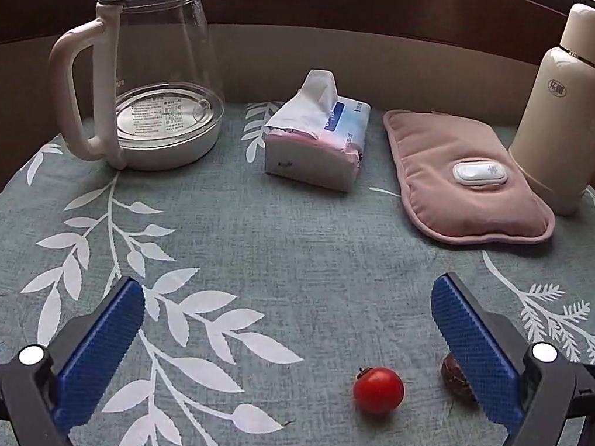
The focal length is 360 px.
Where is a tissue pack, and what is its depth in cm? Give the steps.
Pixel: (315, 144)
Endpoints: (273, 116), (364, 139)
Span in the image = √((364 − 273)² + (139 − 116)²) = 94 px
True span ≈ 9.6 cm
Depth = focal length × true span ÷ span in the image = 360 × 9.6 ÷ 94 = 36.8 cm
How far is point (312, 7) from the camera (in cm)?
48.8
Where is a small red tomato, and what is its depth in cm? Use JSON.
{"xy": [377, 389], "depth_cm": 17.0}
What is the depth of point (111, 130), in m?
0.32
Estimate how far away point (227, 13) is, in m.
0.49
